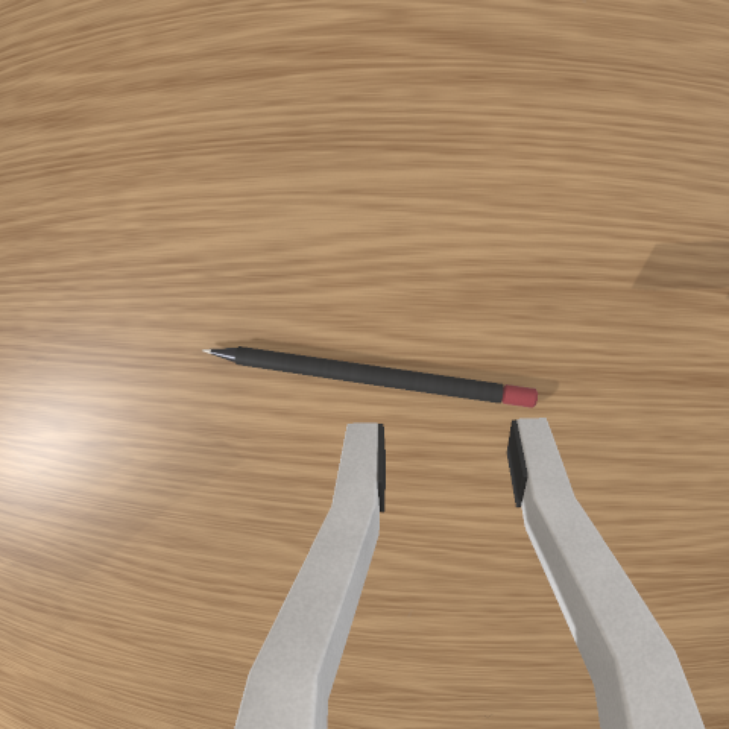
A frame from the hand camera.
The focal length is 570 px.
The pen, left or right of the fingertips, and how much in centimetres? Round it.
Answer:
Left: 2 centimetres
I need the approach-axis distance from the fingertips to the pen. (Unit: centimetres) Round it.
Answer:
5 centimetres
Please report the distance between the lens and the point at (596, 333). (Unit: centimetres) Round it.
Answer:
19 centimetres
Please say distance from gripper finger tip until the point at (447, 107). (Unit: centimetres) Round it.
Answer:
11 centimetres
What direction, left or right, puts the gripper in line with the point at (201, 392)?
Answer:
Left
